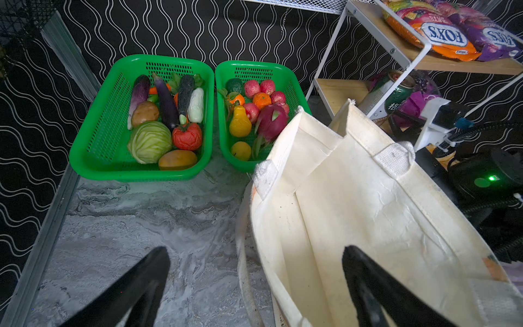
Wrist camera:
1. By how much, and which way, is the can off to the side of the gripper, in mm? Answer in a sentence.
The off-center distance of the can from the gripper centerline is 279 mm to the right.
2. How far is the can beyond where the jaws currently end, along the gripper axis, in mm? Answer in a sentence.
The along-axis distance from the fingertips to the can works out to 296 mm.
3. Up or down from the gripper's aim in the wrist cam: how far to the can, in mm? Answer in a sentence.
The TCP, moving up or down in the tool frame to center on the can, needs to go 20 mm up.
